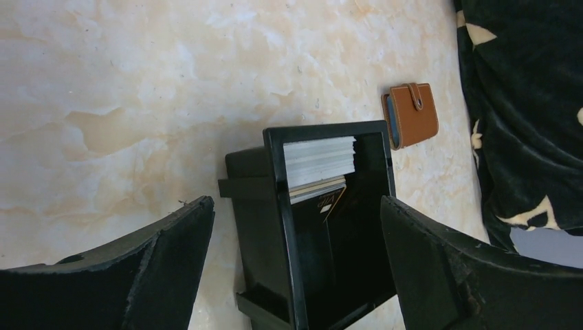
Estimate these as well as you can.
Comparing the spot at (56, 212) and the spot at (71, 263), the more distant object is the spot at (56, 212).
Looking through the camera, the spot at (501, 183) is about 0.528m away.
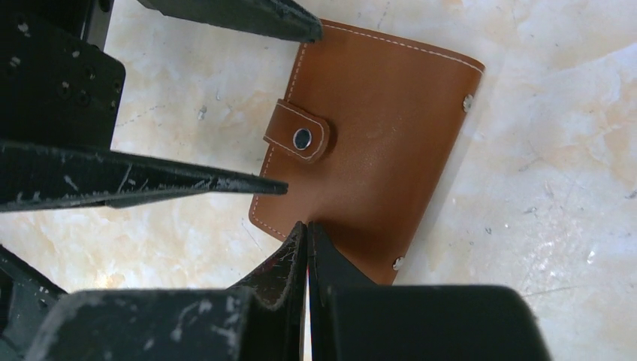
Comparing the spot at (86, 74) and the spot at (140, 48), the more distant object is the spot at (140, 48).
Looking through the camera, the spot at (451, 62) is about 0.127m away.
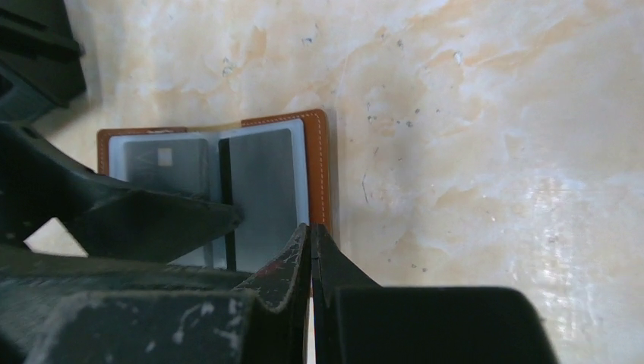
Looking through the camera, the spot at (393, 152) is about 0.174m away.
